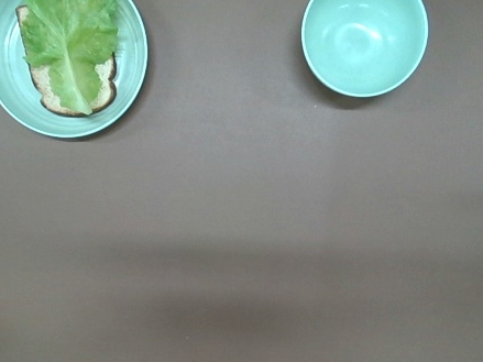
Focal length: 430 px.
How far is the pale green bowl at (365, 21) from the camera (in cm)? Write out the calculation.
Actual size ≈ 13.3 cm
Opposite edges: (302, 31), (427, 31)
Apparent size = 427 - 302 = 125 px
Depth = focal length × actual size / apparent size = 430 × 13.3 / 125 = 45.8 cm
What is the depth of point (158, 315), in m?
0.556
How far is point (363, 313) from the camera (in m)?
0.544
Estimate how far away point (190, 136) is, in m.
0.527
